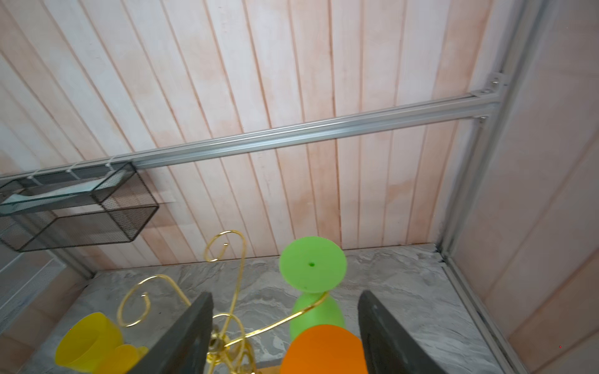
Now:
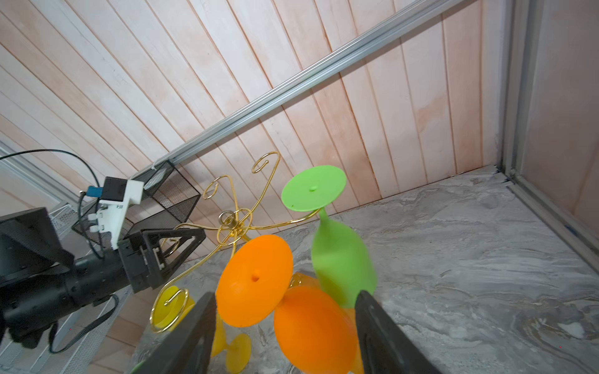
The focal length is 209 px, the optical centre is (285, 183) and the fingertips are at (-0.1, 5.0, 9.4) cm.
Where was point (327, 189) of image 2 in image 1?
[329, 269]
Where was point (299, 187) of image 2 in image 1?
[299, 258]
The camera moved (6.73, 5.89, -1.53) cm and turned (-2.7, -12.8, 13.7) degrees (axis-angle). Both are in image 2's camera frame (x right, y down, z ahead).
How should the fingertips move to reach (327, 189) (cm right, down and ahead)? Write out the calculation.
Match in image 1: (329, 269)
Lens distortion: small
Without the rotation = (329, 269) rotated by (2.7, 12.8, -13.7) degrees = (399, 245)
Parallax in x = 399 - 327 = 72 px
Pixels from centre = 399 - 285 = 114 px
Depth = (focal length * move right - pixels from centre * move ahead) / parallax = (209 * 6.73 - 114 * (-1.53)) / 72 = (1406.57 - (-174.42)) / 72 = 1580.99 / 72 = 22.0 cm
Right of the camera: about 4.5 cm
Down from the camera: about 0.5 cm
Offset = (right, down, depth) - fingertips = (4.5, 0.5, 22.0) - (-0.1, 5.0, 9.4) = (4.6, -4.5, 12.6) cm
Between the fingers? no
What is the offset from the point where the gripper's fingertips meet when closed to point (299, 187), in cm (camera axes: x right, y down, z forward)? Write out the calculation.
Match in image 1: (299, 258)
Lens distortion: small
Without the rotation = (299, 258) rotated by (2.7, 12.8, -13.7) degrees = (364, 239)
Parallax in x = 364 - 299 = 65 px
Pixels from centre = 364 - 285 = 79 px
Depth = (focal length * move right - pixels from centre * move ahead) / parallax = (209 * 6.73 - 79 * (-1.53)) / 65 = (1406.57 - (-120.87)) / 65 = 1527.44 / 65 = 23.5 cm
Right of the camera = (x - centre x) * depth / focal length = (299 - 285) * 23.5 / 209 = 1.6 cm
Down from the camera = (y - centre y) * depth / focal length = (187 - 183) * 23.5 / 209 = 0.4 cm
Offset = (right, down, depth) - fingertips = (1.6, 0.4, 23.5) - (-0.1, 5.0, 9.4) = (1.7, -4.6, 14.1) cm
Between the fingers? no
